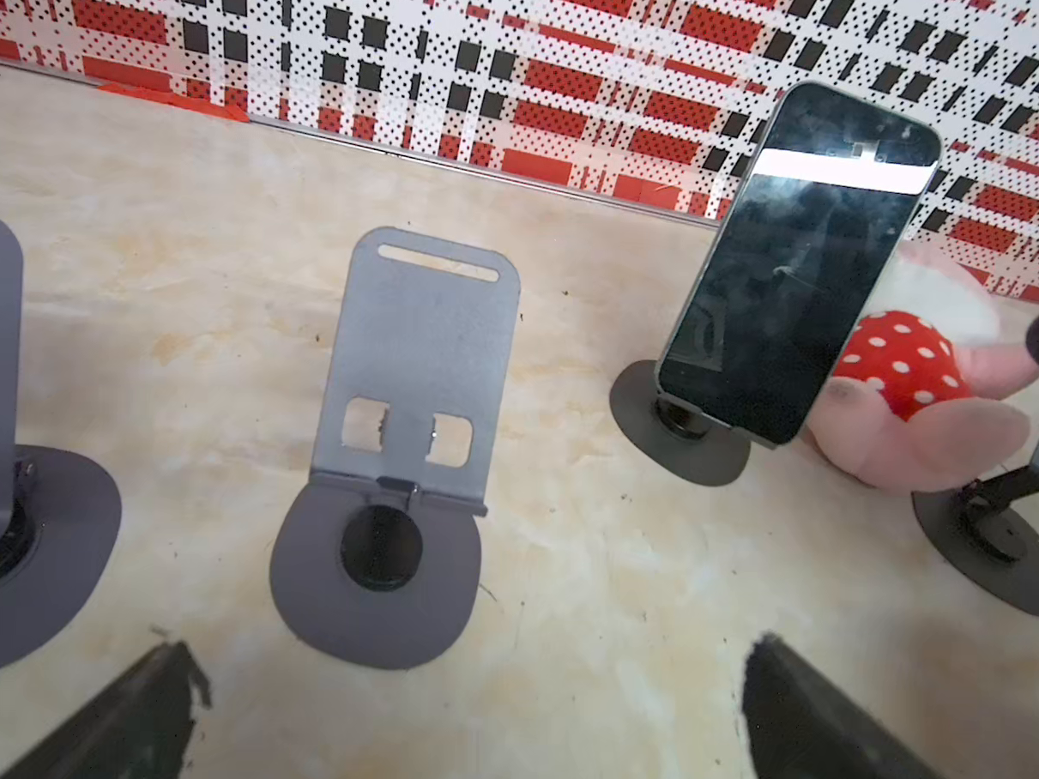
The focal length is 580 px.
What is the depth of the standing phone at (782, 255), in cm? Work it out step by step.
Actual size: about 7.1 cm
Endpoints: (721, 226), (867, 296)
Size in the image = sqrt((867 - 721)^2 + (296 - 226)^2) = 162 px
Depth = focal length * actual size / size in the image = 580 * 7.1 / 162 = 25.4 cm
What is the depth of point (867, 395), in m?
0.31
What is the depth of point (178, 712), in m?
0.09
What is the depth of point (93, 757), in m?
0.07
